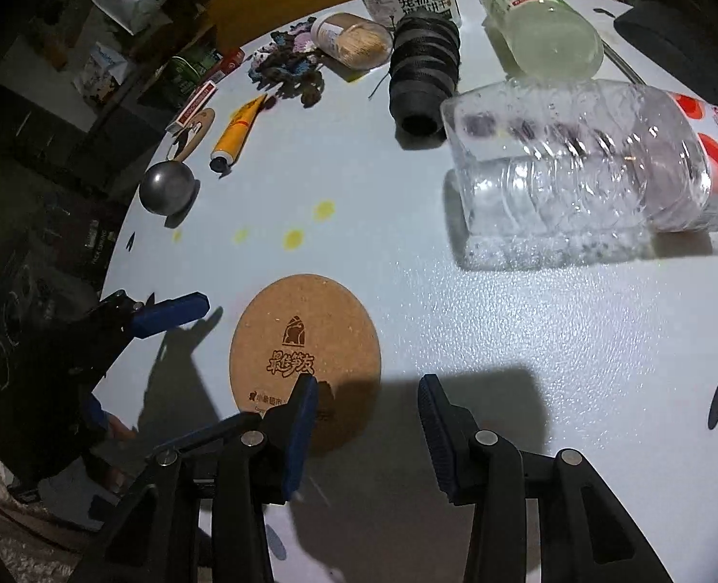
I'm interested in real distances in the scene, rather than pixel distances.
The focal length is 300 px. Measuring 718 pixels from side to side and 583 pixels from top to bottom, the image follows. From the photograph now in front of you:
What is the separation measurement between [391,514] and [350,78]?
30.7cm

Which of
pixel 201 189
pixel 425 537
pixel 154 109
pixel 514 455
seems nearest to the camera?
pixel 514 455

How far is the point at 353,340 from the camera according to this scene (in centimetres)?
14.5

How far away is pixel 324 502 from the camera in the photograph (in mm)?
127

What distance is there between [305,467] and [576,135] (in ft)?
0.637

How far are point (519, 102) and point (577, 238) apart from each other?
0.069 meters

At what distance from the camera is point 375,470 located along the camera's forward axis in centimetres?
12.2

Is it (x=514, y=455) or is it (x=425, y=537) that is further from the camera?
(x=425, y=537)

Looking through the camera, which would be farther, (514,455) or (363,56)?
(363,56)

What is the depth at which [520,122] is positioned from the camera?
0.080 m

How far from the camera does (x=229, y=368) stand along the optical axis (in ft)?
0.573

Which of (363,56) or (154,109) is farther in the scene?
(154,109)

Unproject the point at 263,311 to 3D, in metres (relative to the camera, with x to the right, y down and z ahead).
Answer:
(-0.058, 0.012, 0.174)

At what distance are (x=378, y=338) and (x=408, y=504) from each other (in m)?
0.083

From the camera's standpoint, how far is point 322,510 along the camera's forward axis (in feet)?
0.415

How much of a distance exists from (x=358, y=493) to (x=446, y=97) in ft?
0.694

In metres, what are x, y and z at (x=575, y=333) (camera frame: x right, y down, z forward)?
(0.093, 0.017, 0.102)

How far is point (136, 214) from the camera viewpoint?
0.341m

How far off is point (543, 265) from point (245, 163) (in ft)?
0.781

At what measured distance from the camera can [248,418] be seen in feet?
0.372

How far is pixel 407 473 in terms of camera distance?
0.116m

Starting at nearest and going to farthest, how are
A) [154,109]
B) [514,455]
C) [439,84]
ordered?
1. [514,455]
2. [439,84]
3. [154,109]

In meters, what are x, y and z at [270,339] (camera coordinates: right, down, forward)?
(-0.052, 0.027, 0.167)
